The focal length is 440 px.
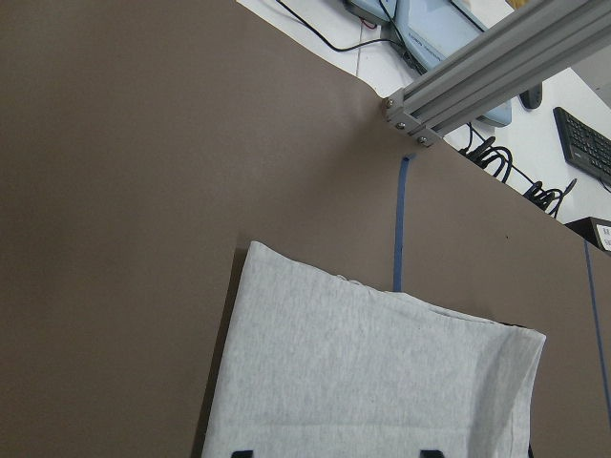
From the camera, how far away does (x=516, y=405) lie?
0.456m

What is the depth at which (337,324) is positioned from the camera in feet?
1.147

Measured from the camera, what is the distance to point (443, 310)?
439 mm

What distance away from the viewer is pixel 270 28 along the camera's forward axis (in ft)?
1.337

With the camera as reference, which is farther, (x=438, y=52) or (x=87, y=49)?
(x=438, y=52)

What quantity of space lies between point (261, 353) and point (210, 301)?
0.165ft

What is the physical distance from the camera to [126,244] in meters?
0.275

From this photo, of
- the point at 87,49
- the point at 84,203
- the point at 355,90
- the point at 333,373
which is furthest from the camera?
the point at 355,90

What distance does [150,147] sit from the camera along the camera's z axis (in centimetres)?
30.3

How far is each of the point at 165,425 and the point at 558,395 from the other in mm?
460

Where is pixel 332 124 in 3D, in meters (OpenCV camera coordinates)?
(0.025, -0.101, 0.419)

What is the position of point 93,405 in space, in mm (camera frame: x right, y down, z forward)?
(-115, 94, 239)

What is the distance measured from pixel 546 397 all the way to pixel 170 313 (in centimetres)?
44.1

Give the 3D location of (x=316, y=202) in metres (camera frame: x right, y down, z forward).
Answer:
(0.009, -0.025, 0.378)

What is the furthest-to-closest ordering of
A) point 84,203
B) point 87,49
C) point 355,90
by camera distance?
point 355,90 → point 87,49 → point 84,203

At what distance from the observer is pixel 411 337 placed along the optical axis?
1.299 feet

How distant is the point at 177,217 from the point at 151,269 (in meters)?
0.041

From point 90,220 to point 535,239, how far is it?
0.544 metres

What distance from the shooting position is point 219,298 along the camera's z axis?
0.301m

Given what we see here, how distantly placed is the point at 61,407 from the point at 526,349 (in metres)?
0.454

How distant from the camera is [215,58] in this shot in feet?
1.179

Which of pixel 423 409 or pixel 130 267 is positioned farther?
pixel 423 409
